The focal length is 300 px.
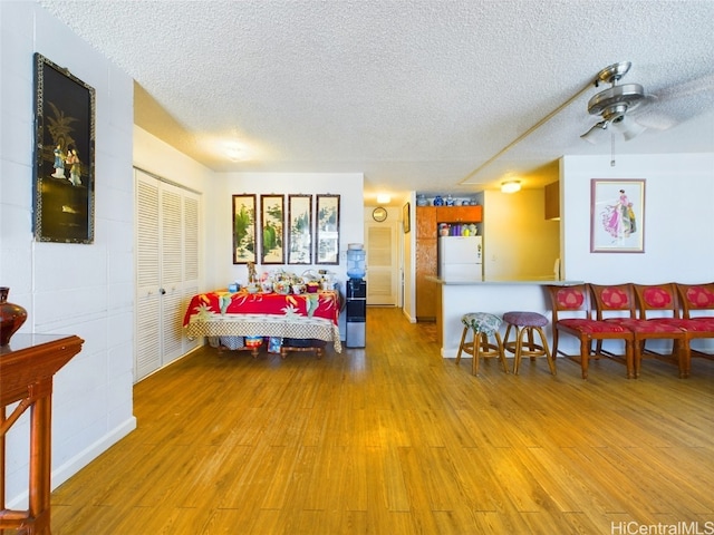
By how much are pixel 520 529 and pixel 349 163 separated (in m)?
3.81

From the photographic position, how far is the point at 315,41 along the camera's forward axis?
175 cm

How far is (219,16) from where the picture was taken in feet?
5.16

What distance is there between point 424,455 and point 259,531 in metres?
1.01

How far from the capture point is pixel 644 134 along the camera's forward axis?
3.17 metres

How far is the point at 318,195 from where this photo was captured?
4.55 meters

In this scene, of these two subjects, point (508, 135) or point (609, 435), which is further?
point (508, 135)

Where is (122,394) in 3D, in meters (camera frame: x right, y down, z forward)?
(-1.60, 0.86, 2.07)

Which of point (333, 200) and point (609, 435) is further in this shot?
point (333, 200)

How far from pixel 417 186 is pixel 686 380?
4.17 m

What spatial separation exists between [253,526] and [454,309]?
304 cm

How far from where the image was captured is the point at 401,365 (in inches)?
140

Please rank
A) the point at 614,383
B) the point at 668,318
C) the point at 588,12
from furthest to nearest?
1. the point at 668,318
2. the point at 614,383
3. the point at 588,12

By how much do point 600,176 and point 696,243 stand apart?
142cm

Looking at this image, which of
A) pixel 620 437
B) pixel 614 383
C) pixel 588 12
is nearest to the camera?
pixel 588 12

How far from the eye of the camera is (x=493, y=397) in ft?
8.80

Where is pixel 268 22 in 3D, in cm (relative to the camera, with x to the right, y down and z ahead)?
(-47, -130, 162)

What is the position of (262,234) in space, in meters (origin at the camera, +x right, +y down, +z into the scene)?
(-1.41, -0.49, 4.56)

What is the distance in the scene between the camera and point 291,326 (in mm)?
3551

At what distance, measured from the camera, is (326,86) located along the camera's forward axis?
2.21 metres

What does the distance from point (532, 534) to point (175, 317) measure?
3731 millimetres

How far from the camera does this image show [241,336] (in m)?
3.62

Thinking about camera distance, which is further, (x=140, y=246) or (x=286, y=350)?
(x=286, y=350)
